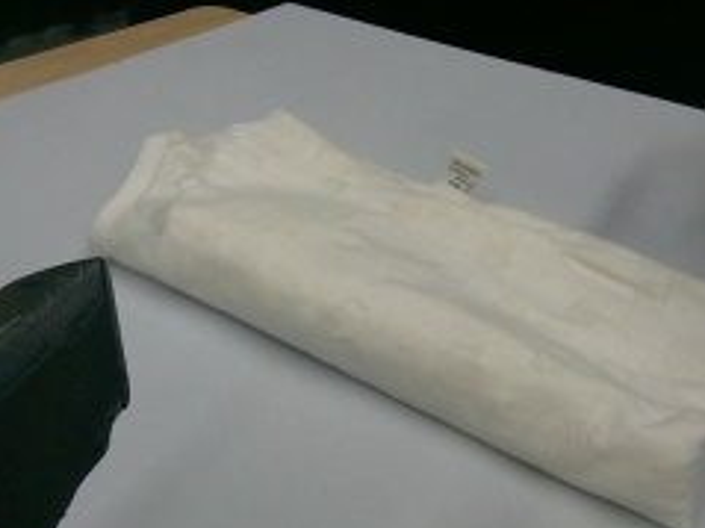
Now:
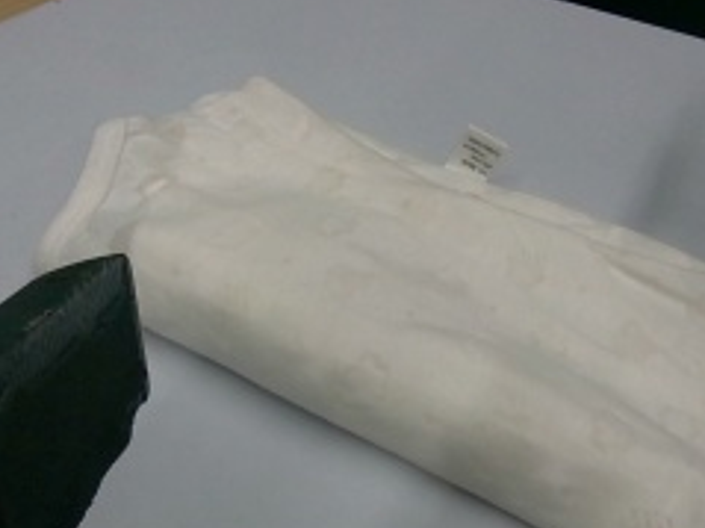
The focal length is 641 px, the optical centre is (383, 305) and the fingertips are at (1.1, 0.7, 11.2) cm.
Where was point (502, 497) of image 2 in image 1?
[459, 416]
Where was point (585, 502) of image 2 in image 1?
[527, 415]
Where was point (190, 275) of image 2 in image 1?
[213, 240]
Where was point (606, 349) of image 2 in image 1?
[559, 317]
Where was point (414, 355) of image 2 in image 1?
[390, 300]
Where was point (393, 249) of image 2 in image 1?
[381, 233]
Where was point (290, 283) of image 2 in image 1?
[293, 248]
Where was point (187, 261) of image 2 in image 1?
[211, 230]
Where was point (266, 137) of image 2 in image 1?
[283, 154]
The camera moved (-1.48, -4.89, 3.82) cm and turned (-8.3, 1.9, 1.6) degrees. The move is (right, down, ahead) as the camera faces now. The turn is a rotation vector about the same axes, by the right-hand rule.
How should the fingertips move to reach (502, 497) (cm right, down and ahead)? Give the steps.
In image 1: (459, 416)
Lens distortion: small
Corrected for the turn = (459, 416) rotated by (8.3, -1.9, -1.6) degrees = (438, 320)
Parallax in y = 320 - 497 = -177 px
Pixels from centre = 320 - 305 = 15 px
Depth = (focal length * move down - pixels from centre * move ahead) / parallax = (641 * (-4.89) - 15 * 3.82) / (-177) = (-3134.49 - 57.3) / (-177) = -3191.79 / (-177) = 18.0 cm
Right of the camera = (x - centre x) * depth / focal length = (502 - 383) * 18.0 / 641 = 3.3 cm
Down from the camera = (y - centre y) * depth / focal length = (497 - 305) * 18.0 / 641 = 5.4 cm
From the fingertips = (right, down, depth) - fingertips = (3.3, 5.4, 18.0) - (1.1, 0.7, 11.2) = (2.2, 4.7, 6.8) cm
Between the fingers? no
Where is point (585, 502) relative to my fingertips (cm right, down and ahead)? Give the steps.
In image 1: (527, 415)
Lens distortion: small
Corrected for the turn = (527, 415) rotated by (8.3, -1.9, -1.6) degrees = (505, 317)
Parallax in y = 317 - 502 = -185 px
Pixels from centre = 317 - 305 = 12 px
Depth = (focal length * move down - pixels from centre * move ahead) / parallax = (641 * (-4.89) - 12 * 3.82) / (-185) = (-3134.49 - 45.84) / (-185) = -3180.33 / (-185) = 17.2 cm
Right of the camera = (x - centre x) * depth / focal length = (585 - 383) * 17.2 / 641 = 5.4 cm
Down from the camera = (y - centre y) * depth / focal length = (502 - 305) * 17.2 / 641 = 5.3 cm
From the fingertips = (right, down, depth) - fingertips = (5.4, 5.3, 17.2) - (1.1, 0.7, 11.2) = (4.3, 4.6, 6.0) cm
Between the fingers? no
